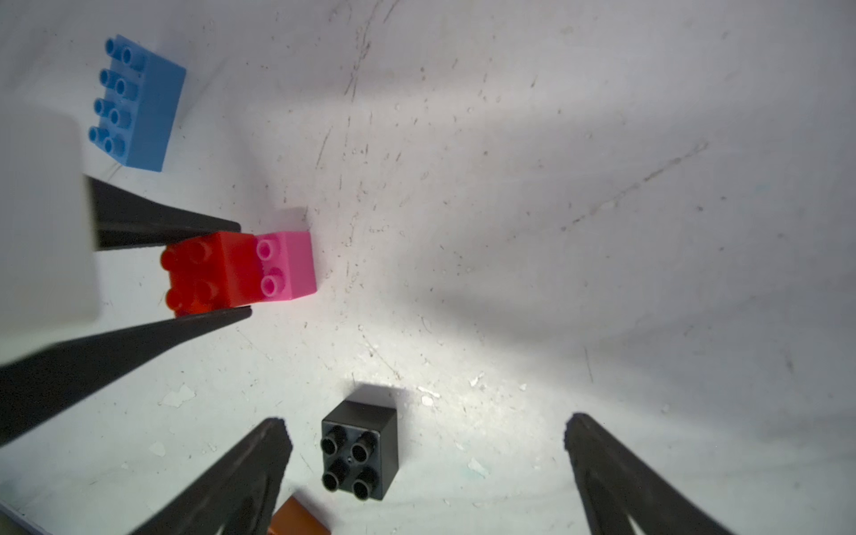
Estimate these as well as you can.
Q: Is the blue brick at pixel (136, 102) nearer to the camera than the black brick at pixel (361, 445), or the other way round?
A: The black brick.
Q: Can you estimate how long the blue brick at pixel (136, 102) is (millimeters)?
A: 63 millimeters.
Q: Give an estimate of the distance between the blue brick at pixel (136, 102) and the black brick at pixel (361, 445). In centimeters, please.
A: 21.4 centimeters.
